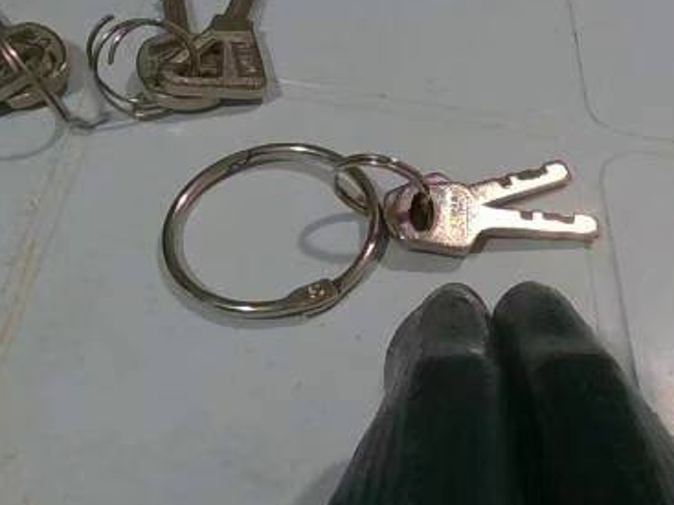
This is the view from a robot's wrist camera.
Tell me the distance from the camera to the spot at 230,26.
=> Maybe 7.1 in.
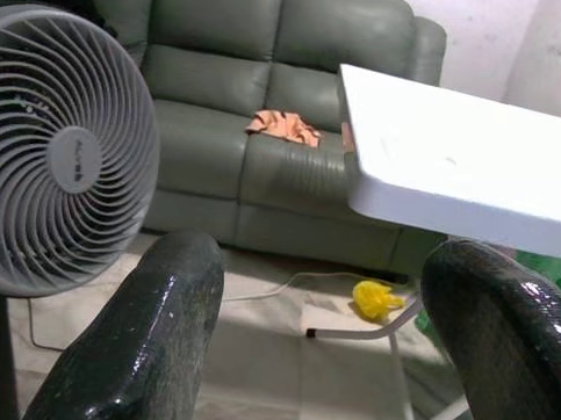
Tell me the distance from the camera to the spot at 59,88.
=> Maybe 16.5 in.
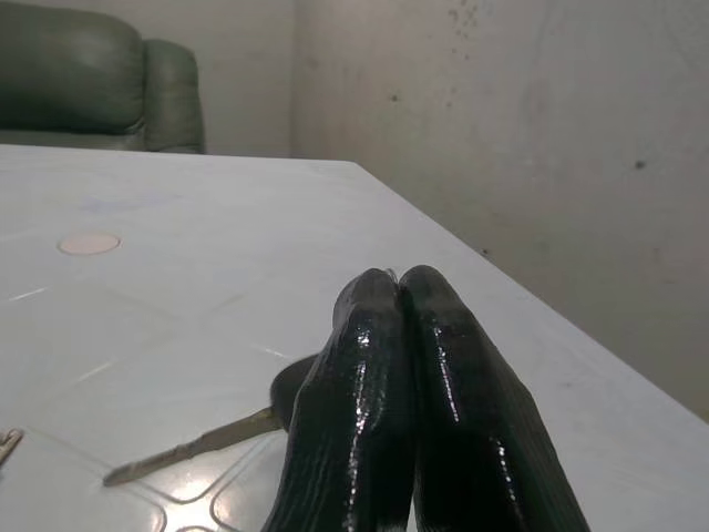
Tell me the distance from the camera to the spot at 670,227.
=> Maybe 15.8 in.
